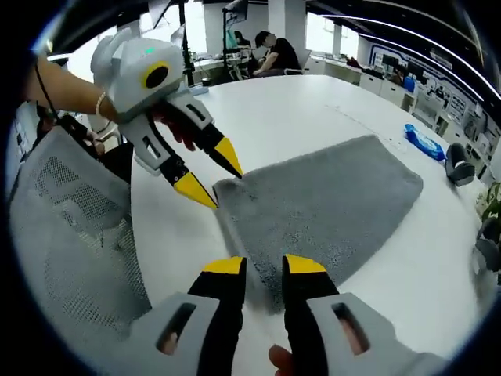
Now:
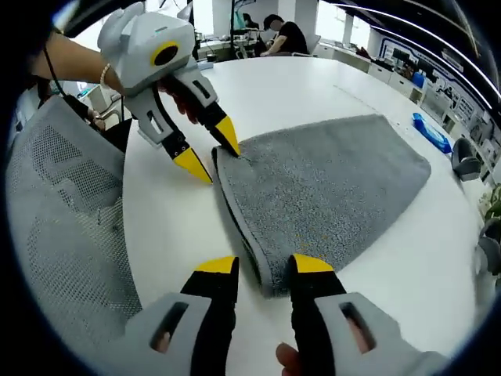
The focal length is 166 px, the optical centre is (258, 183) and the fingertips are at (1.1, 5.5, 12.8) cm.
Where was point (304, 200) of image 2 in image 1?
[301, 233]
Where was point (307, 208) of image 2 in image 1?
[304, 239]
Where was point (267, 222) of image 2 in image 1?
[267, 251]
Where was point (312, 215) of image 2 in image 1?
[309, 245]
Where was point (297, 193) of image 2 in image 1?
[295, 226]
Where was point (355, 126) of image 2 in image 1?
[348, 149]
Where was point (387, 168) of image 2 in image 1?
[379, 188]
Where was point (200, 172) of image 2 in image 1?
[203, 196]
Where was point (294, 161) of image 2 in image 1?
[291, 194]
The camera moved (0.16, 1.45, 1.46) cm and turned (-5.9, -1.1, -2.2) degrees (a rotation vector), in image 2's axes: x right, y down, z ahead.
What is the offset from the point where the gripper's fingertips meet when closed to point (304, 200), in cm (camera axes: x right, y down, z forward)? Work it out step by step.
Match in image 1: (301, 233)
Lens distortion: too large to triangulate
Estimated depth ≈ 15.2 cm
Right of the camera ≈ 4.3 cm
Down from the camera ≈ 1.7 cm
Offset = (right, down, depth) - fingertips = (4.3, 1.7, 15.2) - (1.1, 5.5, 12.8) = (3.2, -3.8, 2.4) cm
Is that point where the fingertips would close? no
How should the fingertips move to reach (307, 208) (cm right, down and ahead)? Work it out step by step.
Match in image 1: (304, 239)
Lens distortion: too large to triangulate
Estimated depth ≈ 14.7 cm
Right of the camera ≈ 4.4 cm
Down from the camera ≈ 2.4 cm
Offset = (right, down, depth) - fingertips = (4.4, 2.4, 14.7) - (1.1, 5.5, 12.8) = (3.3, -3.1, 1.9) cm
Is that point where the fingertips would close? no
